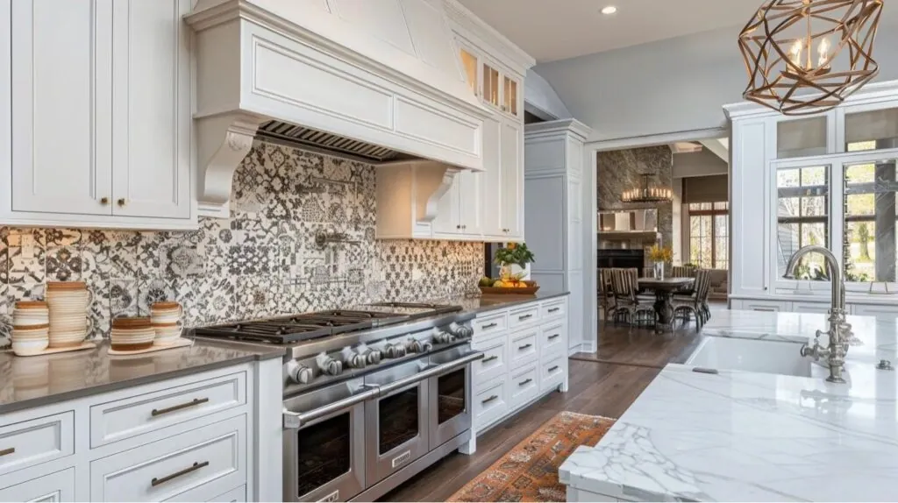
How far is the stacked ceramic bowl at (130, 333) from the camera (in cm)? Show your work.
Endpoints: (110, 333), (155, 333)
True span ≈ 15.8 cm
Apparent span = 155 - 110 = 45 px
Focal length ≈ 550 px
Distance from the camera = focal length * true span / apparent span = 550 * 15.8 / 45 = 193.1 cm
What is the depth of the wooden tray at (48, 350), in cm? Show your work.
Endpoints: (0, 351), (96, 346)
True span ≈ 33.9 cm
Apparent span = sqrt((96 - 0)^2 + (351 - 346)^2) = 96 px
Distance from the camera = focal length * true span / apparent span = 550 * 33.9 / 96 = 194.2 cm
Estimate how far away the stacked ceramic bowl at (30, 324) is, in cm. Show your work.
Endpoints: (30, 300), (30, 355)
True span ≈ 18.1 cm
Apparent span = 355 - 300 = 55 px
Distance from the camera = focal length * true span / apparent span = 550 * 18.1 / 55 = 181.0 cm
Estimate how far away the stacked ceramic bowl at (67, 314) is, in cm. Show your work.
Endpoints: (67, 281), (67, 347)
True span ≈ 23.2 cm
Apparent span = 347 - 281 = 66 px
Distance from the camera = focal length * true span / apparent span = 550 * 23.2 / 66 = 193.3 cm
